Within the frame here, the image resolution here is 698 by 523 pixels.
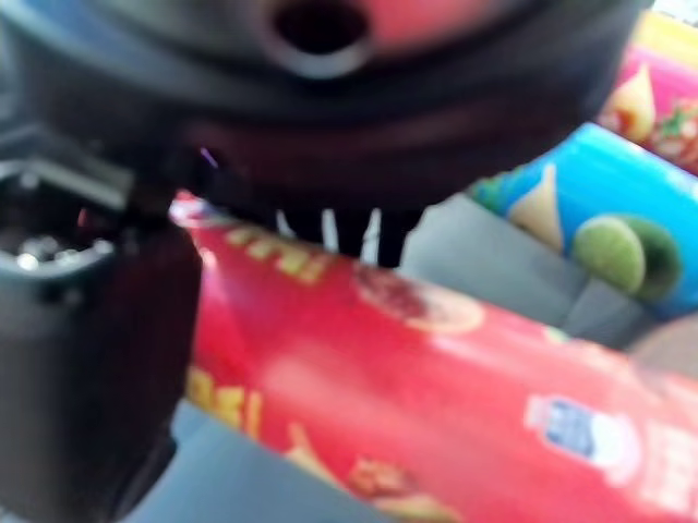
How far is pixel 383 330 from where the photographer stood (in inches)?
2.98

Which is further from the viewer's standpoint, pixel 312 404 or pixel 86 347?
pixel 312 404

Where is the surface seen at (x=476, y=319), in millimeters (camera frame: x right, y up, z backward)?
(30, -11, -78)

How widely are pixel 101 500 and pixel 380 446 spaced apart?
59mm

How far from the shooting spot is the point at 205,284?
8.2cm

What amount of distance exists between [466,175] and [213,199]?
56 millimetres

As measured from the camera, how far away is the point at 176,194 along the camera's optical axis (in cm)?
6.2

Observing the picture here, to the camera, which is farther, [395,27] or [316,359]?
[316,359]

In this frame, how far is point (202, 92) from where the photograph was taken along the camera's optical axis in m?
0.044

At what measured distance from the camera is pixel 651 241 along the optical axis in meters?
0.156

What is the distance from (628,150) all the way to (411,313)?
6.66 inches

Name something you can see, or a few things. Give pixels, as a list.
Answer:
- blue can (594, 218)
- red can (436, 393)

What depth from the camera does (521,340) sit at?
0.241ft

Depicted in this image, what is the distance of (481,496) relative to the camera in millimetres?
62

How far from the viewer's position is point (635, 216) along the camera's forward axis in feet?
0.519

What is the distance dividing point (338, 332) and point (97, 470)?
0.055 m

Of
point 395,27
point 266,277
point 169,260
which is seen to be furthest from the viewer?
point 266,277

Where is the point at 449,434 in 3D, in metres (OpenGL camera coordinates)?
(0.020, -0.032, -0.066)
